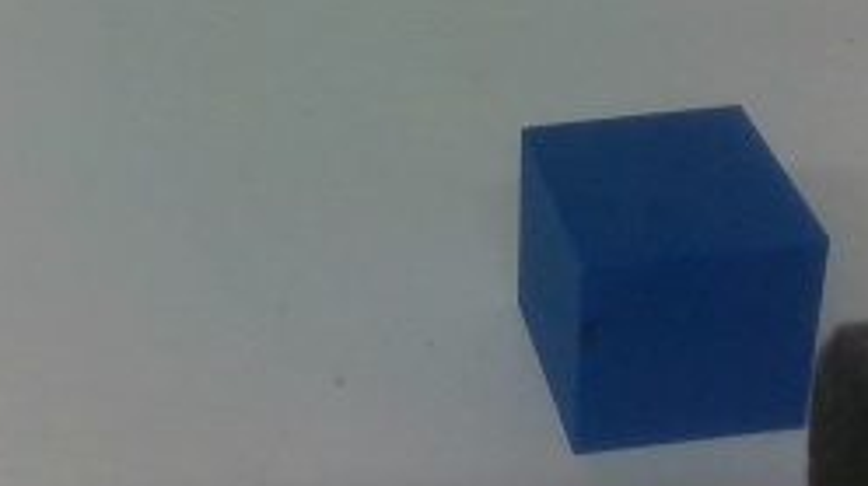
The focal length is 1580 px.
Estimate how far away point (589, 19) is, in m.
0.495
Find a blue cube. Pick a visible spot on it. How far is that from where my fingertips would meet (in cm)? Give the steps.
Where the fingertips would meet: pixel (389, 439), depth ≈ 11.9 cm
Blue cube: pixel (666, 232), depth ≈ 31.3 cm
Ahead = object depth - fingertip depth = 31.3 - 11.9 = 19.4 cm
Right of the fingertips ≈ 6.1 cm
Down from the fingertips ≈ 0.6 cm
Straight-line distance = √(ahead² + right² + down²) = √(19.4² + 6.1² + 0.6²) = 20.3 cm
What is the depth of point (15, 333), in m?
0.379
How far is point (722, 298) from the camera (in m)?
0.312
